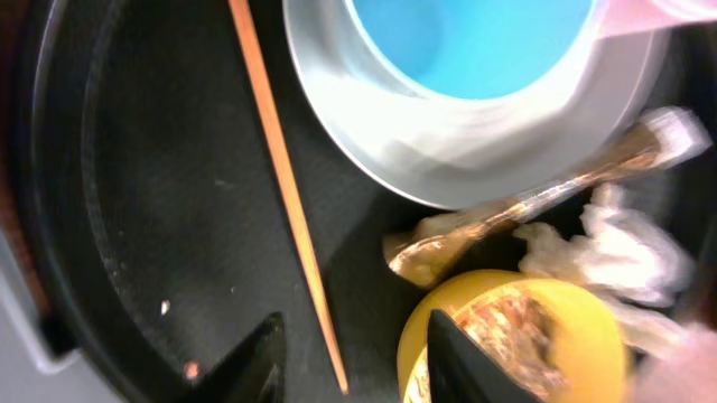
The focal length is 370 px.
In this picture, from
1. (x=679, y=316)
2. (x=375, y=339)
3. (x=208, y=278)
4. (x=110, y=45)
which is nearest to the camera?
(x=110, y=45)

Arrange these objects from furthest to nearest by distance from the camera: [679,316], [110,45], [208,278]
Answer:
[679,316] > [208,278] > [110,45]

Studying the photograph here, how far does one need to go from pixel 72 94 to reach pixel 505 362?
0.814ft

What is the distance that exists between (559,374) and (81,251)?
0.848 ft

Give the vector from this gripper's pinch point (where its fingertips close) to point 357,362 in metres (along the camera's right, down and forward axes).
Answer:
(0.000, 0.059, 0.115)

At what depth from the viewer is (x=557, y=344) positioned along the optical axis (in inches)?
8.31

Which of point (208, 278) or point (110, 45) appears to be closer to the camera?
point (110, 45)

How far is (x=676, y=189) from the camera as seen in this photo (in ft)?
0.751

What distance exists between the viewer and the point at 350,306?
0.204 m

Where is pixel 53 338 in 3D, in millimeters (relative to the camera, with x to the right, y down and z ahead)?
(-128, 57, 150)

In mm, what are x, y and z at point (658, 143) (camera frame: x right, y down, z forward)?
(154, -30, 186)

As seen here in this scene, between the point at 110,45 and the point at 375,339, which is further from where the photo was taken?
the point at 375,339

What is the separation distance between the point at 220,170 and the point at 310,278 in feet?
0.238

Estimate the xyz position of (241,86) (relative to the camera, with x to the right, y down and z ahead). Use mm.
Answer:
(-57, -56, 174)

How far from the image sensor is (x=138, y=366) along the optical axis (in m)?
0.174

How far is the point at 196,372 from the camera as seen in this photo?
191mm

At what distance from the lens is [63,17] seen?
0.470 ft

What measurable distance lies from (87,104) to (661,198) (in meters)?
0.324

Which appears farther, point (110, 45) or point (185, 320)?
point (185, 320)

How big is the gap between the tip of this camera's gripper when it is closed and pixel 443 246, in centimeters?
9.5

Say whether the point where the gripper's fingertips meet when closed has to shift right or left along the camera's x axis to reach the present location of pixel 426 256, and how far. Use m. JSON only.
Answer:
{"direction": "right", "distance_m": 0.035}

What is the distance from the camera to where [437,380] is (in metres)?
0.083

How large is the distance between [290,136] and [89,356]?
5.40 inches

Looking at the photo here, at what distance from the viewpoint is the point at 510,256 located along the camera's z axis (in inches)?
8.50

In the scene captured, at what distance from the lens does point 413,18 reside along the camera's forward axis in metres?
0.180

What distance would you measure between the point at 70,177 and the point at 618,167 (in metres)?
0.259

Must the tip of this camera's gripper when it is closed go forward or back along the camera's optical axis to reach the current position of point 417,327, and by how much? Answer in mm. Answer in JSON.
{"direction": "forward", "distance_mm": 86}
